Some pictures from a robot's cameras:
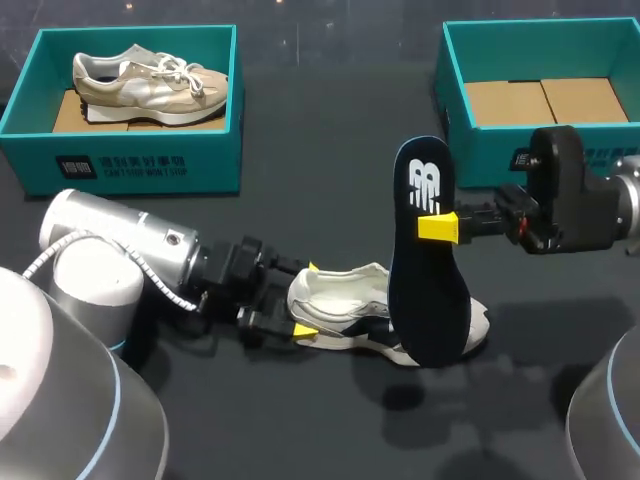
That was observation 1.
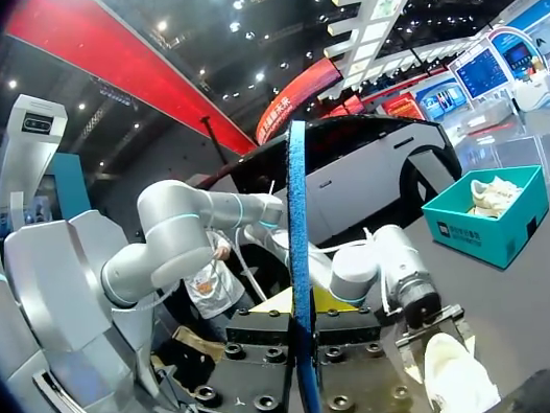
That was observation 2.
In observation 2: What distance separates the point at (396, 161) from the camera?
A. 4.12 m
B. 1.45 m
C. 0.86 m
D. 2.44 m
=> D
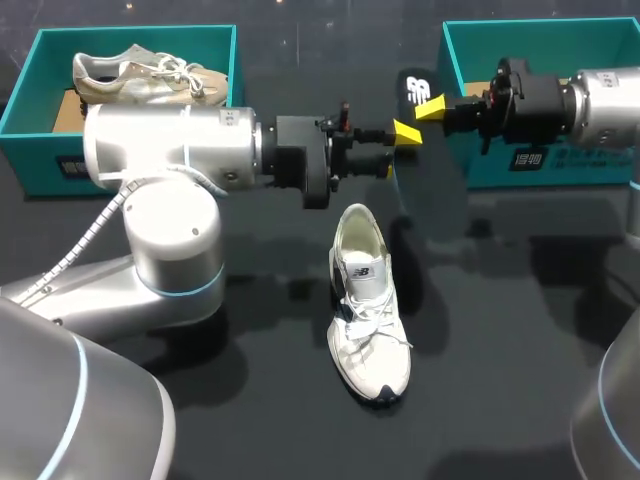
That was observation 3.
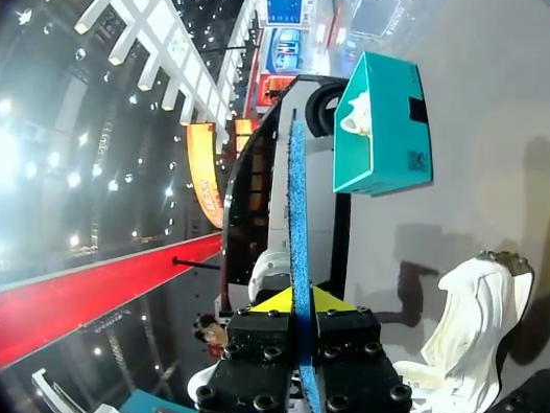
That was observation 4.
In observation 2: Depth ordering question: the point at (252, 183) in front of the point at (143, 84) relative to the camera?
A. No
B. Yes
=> B
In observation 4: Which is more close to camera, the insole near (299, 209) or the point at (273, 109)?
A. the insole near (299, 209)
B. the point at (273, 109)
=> A
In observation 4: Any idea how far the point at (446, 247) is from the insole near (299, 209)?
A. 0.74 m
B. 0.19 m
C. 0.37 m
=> C
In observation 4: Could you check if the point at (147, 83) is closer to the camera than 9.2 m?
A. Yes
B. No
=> A
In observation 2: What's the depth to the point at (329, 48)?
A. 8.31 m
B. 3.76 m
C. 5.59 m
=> C
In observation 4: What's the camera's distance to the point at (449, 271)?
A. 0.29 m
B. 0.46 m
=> A
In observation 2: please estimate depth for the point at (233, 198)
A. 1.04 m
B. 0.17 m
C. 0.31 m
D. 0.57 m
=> D
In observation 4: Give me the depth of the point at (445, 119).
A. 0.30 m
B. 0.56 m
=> A
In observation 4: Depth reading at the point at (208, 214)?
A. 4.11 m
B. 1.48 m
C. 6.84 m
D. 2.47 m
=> C
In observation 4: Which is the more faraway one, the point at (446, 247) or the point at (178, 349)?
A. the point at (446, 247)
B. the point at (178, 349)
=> B
